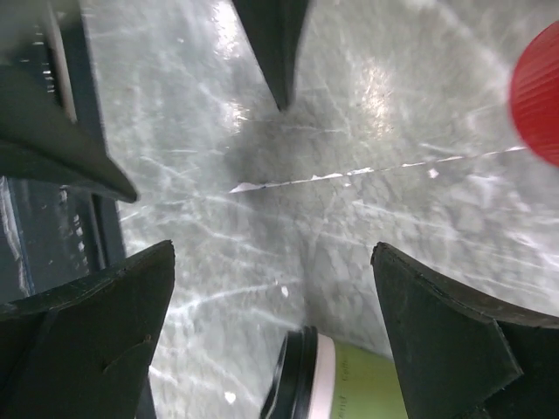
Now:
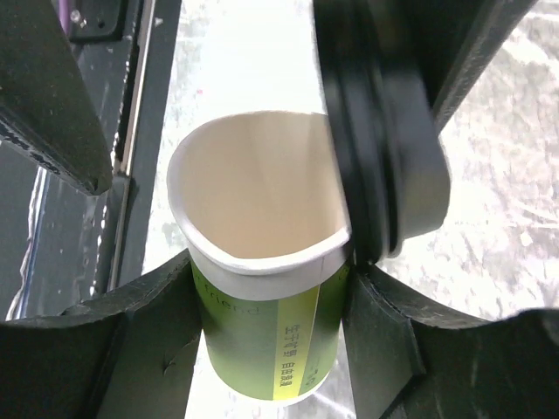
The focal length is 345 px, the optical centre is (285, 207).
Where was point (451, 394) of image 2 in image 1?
on the gripper
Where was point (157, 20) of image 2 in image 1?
[61, 17]
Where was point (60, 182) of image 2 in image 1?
[26, 202]
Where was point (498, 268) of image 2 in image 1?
[414, 201]
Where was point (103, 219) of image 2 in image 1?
[78, 227]
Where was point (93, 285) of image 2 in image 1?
hidden
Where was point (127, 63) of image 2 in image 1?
[47, 72]
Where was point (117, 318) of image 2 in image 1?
on the gripper
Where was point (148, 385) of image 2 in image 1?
on the gripper
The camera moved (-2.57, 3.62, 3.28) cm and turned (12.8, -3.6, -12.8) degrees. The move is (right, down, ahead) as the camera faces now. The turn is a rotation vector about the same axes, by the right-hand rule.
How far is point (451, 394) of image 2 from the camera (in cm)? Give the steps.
Same point in image 1: it moves with the camera, so can't triangulate
Estimated depth ~ 5.4 cm
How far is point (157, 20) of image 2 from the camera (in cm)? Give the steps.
Same point in image 1: (61, 17)
Lens distortion: small
With the camera's turn undone = (61, 17) rotated by (-12.8, 3.6, 12.8) degrees = (144, 76)
Shift in y = 76 - 20 = 56 px
Pixels from centre = 76 - 207 = -131 px
Depth = (focal length * move down - pixels from centre * move ahead) / shift = (345 * 3.62 - (-131) * 3.28) / 56 = (1248.9 - (-429.68)) / 56 = 1678.58 / 56 = 30.0 cm
